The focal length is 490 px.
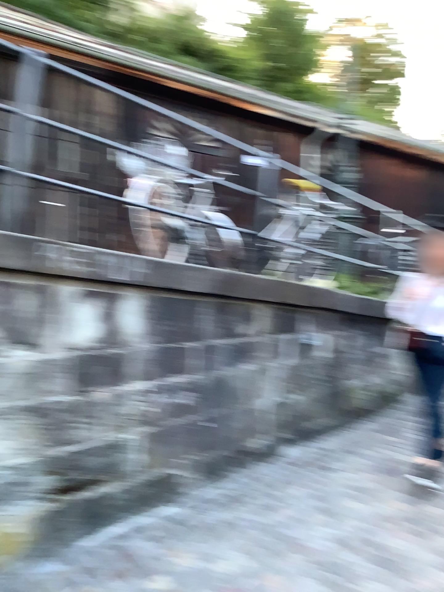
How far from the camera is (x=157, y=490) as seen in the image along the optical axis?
9.95 ft

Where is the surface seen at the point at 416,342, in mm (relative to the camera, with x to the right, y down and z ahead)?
(1402, 379, 3531)

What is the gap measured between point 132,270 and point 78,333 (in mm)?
456

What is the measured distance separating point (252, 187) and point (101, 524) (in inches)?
99.7

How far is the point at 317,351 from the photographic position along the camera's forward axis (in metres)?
4.27

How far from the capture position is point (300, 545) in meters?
2.58

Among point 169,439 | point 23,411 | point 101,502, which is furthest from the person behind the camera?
point 169,439

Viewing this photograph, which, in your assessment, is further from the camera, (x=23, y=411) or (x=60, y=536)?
(x=60, y=536)

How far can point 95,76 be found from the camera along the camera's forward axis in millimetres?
2850

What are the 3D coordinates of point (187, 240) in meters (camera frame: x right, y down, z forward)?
(-0.28, -0.41, 4.12)

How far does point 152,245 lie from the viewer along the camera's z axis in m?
3.81

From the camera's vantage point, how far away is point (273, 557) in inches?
97.2

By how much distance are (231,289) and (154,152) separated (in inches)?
44.8

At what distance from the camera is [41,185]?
8.76 feet

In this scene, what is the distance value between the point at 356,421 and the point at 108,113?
331 cm

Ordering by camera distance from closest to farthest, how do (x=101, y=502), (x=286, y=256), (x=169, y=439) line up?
(x=101, y=502) → (x=169, y=439) → (x=286, y=256)

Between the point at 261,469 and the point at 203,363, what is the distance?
3.13 ft

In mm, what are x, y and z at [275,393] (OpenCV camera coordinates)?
(426, 817, 3875)

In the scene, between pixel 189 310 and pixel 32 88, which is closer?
pixel 32 88

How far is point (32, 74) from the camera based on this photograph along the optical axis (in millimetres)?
2521

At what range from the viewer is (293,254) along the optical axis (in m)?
4.64

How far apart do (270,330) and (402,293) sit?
101 cm

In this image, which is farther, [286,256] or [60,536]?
[286,256]
